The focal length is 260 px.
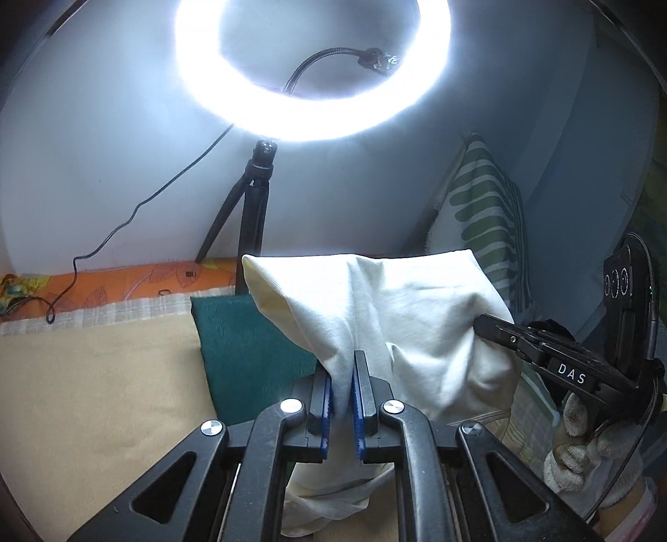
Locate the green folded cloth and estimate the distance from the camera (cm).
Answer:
(246,350), 19.9 cm

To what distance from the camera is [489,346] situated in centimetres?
17.8

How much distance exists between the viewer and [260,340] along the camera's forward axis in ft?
0.692

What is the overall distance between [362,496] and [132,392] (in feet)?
0.692

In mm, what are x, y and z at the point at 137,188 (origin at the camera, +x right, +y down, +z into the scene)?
(-241, -120, 220)

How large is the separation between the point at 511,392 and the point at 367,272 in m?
0.174

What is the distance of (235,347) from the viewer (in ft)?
0.640

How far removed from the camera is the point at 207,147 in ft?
0.799

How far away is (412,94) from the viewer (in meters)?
0.199

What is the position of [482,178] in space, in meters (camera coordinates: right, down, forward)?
(0.364, -0.273, 0.521)

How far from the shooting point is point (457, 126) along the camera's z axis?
466 millimetres

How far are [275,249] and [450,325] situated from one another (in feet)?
1.099

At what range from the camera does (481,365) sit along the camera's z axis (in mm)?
177

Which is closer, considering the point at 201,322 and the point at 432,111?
the point at 201,322

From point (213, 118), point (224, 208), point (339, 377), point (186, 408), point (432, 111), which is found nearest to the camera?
point (339, 377)

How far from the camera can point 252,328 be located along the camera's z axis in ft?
0.708

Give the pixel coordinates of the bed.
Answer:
(104, 395)

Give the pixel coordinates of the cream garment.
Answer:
[417, 333]

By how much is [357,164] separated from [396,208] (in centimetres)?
18.5

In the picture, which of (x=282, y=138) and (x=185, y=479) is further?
(x=282, y=138)
